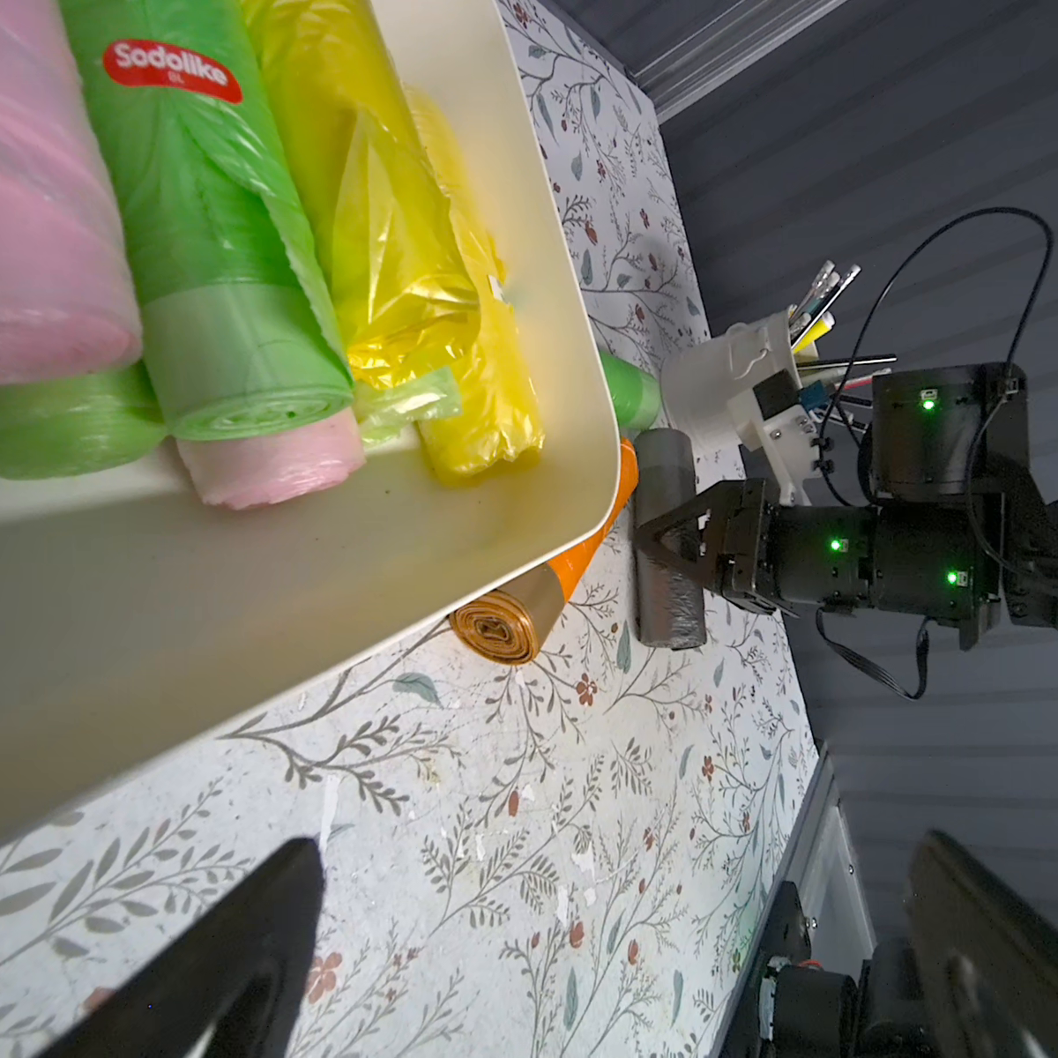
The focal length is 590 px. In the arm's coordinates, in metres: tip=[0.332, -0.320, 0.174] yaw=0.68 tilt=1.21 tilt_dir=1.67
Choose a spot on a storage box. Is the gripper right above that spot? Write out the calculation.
Storage box: pixel (85, 614)
Spot straight below the gripper: (177, 844)
Error right in the picture ~ -0.040 m
Error up in the picture ~ 0.054 m
Picture right, in the arm's axes = (cos(yaw), sin(yaw)) = (cos(0.68), sin(0.68)) = (0.778, 0.629)
Picture up, in the arm's axes = (-sin(yaw), cos(yaw)) = (-0.629, 0.778)
Move = error right * picture right + error up * picture up = -0.040 * (0.778, 0.629) + 0.054 * (-0.629, 0.778) = (-0.065, 0.017) m
Target = tip + move = (0.332, -0.320) + (-0.065, 0.017) = (0.267, -0.303) m
Length of the move = sqrt((-0.065)**2 + 0.017**2) = 0.067 m
Lined up (within 0.02 m)? 0.067 >= 0.02, so no
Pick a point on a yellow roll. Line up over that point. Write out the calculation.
Yellow roll: pixel (491, 435)
Spot straight below the gripper: (177, 844)
Error right in the picture ~ 0.062 m
Error up in the picture ~ 0.149 m
Picture right, in the arm's axes = (cos(yaw), sin(yaw)) = (cos(0.68), sin(0.68)) = (0.778, 0.629)
Picture up, in the arm's axes = (-sin(yaw), cos(yaw)) = (-0.629, 0.778)
Move = error right * picture right + error up * picture up = 0.062 * (0.778, 0.629) + 0.149 * (-0.629, 0.778) = (-0.045, 0.155) m
Target = tip + move = (0.332, -0.320) + (-0.045, 0.155) = (0.287, -0.165) m
Length of the move = sqrt((-0.045)**2 + 0.155**2) = 0.161 m
Lined up before the move (within 0.02 m)? 0.161 >= 0.02, so no
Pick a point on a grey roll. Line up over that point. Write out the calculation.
Grey roll: pixel (667, 597)
Spot straight below the gripper: (177, 844)
Error right in the picture ~ 0.251 m
Error up in the picture ~ 0.135 m
Picture right, in the arm's axes = (cos(yaw), sin(yaw)) = (cos(0.68), sin(0.68)) = (0.778, 0.629)
Picture up, in the arm's axes = (-sin(yaw), cos(yaw)) = (-0.629, 0.778)
Move = error right * picture right + error up * picture up = 0.251 * (0.778, 0.629) + 0.135 * (-0.629, 0.778) = (0.110, 0.263) m
Target = tip + move = (0.332, -0.320) + (0.110, 0.263) = (0.442, -0.057) m
Length of the move = sqrt(0.110**2 + 0.263**2) = 0.285 m
Lined up before the move (within 0.02 m)? 0.285 >= 0.02, so no
